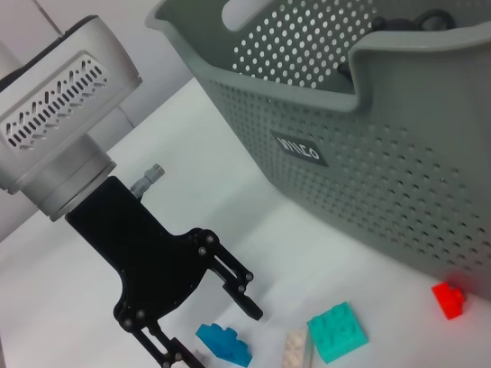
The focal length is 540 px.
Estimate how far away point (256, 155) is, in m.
0.475
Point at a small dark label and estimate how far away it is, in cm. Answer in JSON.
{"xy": [303, 149], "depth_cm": 35.4}
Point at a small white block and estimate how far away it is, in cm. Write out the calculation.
Position in the image: (297, 354)
Edge pixels: (284, 350), (312, 354)
Size in the image = √((312 - 284)² + (354 - 350)²) = 28 px
Physical size ≈ 1.9 cm
Depth = focal length × physical size / size in the image = 540 × 1.9 / 28 = 36.6 cm
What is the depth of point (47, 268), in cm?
67.5
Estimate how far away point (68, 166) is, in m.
0.332
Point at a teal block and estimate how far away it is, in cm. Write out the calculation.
Position in the image: (335, 329)
Edge pixels: (315, 343), (357, 321)
Size in the image = √((357 - 315)² + (343 - 321)²) = 47 px
Physical size ≈ 3.1 cm
Depth = focal length × physical size / size in the image = 540 × 3.1 / 47 = 35.6 cm
